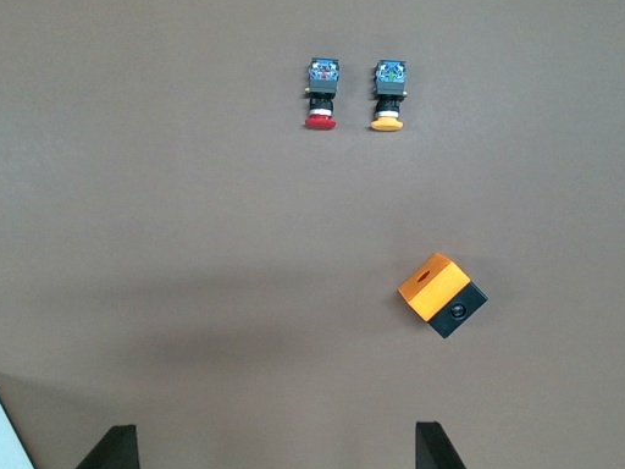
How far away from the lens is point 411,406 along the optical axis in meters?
0.65

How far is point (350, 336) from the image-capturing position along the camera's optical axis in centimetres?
63.9

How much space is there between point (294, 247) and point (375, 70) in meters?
0.24

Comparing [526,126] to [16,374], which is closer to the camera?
[526,126]

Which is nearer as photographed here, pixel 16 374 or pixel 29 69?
pixel 29 69

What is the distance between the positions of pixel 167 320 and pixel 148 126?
0.845 ft

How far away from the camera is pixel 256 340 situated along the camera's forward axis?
2.101 ft

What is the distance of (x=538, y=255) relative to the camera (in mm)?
623

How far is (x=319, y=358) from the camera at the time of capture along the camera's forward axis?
64.3cm

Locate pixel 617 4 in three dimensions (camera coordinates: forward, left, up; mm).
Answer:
(586, -368, 278)

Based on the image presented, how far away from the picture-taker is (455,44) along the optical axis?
0.59 meters

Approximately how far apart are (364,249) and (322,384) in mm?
196

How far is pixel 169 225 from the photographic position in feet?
2.04

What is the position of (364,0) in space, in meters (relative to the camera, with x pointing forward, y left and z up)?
(0.588, -0.063, 0.284)

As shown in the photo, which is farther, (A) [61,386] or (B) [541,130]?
(A) [61,386]

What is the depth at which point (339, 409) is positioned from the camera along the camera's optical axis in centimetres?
65.1

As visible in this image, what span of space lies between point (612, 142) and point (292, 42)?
42.3cm

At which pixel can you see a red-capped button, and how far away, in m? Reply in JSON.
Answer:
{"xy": [320, 93], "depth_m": 0.577}

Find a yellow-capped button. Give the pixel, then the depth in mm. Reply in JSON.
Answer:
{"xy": [390, 93], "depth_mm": 574}
